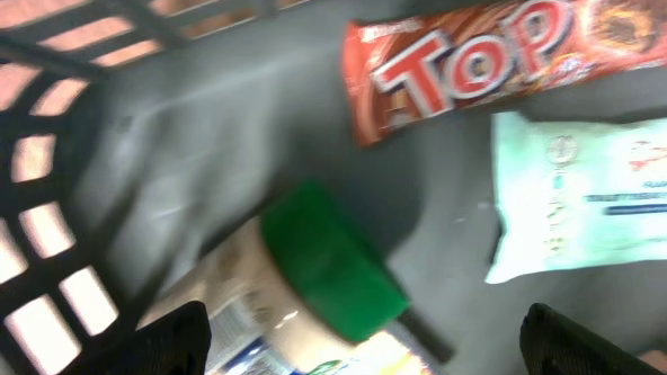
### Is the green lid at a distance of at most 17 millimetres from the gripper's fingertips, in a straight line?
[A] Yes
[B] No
B

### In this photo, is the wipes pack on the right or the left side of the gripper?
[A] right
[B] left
A

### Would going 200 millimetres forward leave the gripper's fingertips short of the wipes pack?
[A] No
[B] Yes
A

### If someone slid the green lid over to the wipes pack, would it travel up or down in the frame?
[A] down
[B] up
B

